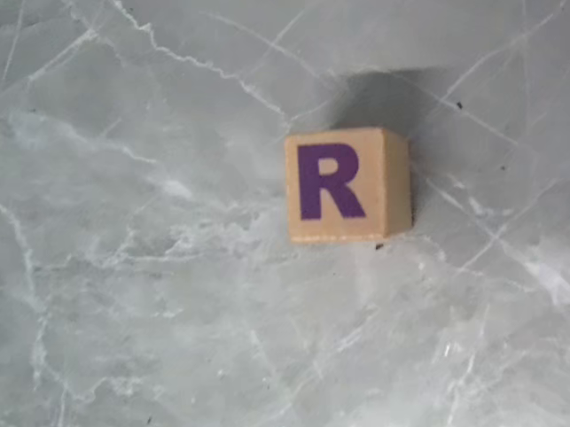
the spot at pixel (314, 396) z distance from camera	20.6 cm.
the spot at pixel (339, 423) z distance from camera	20.2 cm.
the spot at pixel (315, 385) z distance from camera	20.5 cm.
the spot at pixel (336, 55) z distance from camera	19.9 cm.
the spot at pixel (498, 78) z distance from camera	17.7 cm.
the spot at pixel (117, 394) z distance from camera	23.6 cm.
